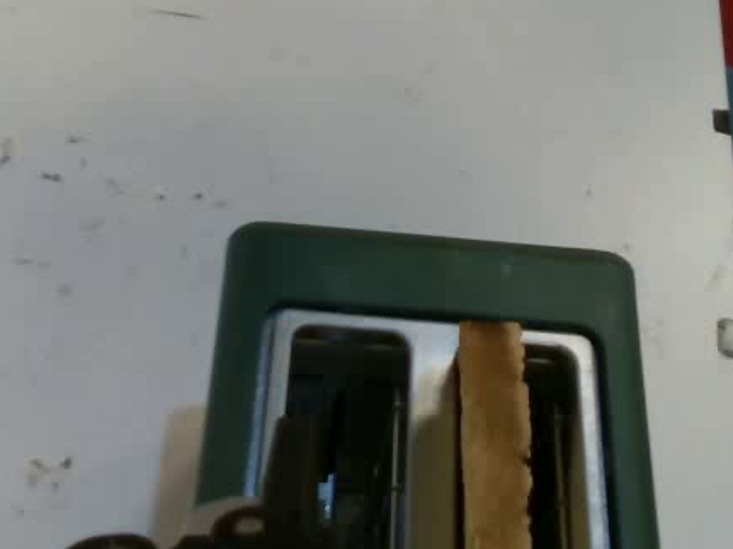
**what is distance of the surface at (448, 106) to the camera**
Around 53.7 cm

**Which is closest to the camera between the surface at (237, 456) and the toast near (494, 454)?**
The toast near (494, 454)

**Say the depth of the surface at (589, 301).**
Around 30.4 cm

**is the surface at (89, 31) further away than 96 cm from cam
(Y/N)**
N

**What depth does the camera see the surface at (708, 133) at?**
Around 54.4 cm

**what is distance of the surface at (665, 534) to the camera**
Around 43.5 cm

